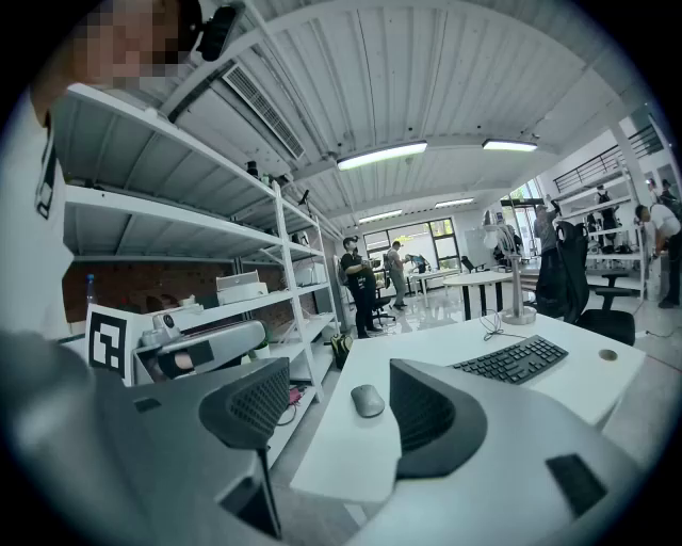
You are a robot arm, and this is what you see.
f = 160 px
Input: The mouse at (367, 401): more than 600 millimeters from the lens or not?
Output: No.
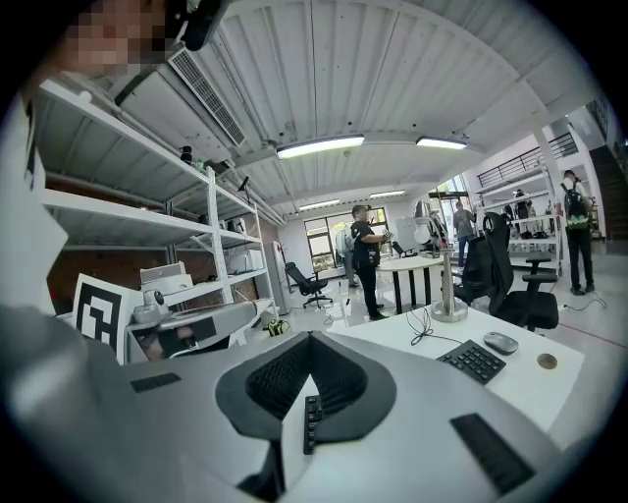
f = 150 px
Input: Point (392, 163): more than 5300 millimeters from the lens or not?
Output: No.
